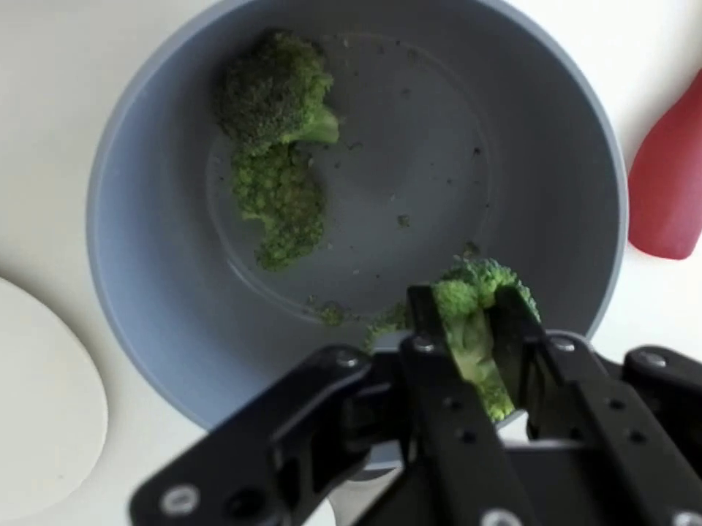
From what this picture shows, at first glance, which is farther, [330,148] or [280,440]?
[330,148]

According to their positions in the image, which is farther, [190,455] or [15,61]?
[15,61]

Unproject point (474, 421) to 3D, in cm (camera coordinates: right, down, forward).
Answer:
(2.2, 2.8, 9.3)

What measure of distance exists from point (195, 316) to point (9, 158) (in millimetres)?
141

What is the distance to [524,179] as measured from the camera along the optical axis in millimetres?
283

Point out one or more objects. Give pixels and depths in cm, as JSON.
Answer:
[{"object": "broccoli floret", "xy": [473, 343], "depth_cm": 16.4}]

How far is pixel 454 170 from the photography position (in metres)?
0.300

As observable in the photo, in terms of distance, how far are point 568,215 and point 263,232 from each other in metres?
0.160

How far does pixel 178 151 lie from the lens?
260 mm

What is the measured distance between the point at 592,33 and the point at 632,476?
276 mm

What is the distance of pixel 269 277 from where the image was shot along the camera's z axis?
31.6 centimetres

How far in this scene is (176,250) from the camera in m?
0.269

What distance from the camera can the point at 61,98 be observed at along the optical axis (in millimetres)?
286

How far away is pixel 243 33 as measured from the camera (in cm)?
22.4

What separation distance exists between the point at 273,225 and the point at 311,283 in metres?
0.066

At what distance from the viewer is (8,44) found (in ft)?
0.903

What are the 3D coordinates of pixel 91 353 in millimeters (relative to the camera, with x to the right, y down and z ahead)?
(-164, 58, 343)

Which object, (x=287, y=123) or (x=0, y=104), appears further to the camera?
(x=0, y=104)
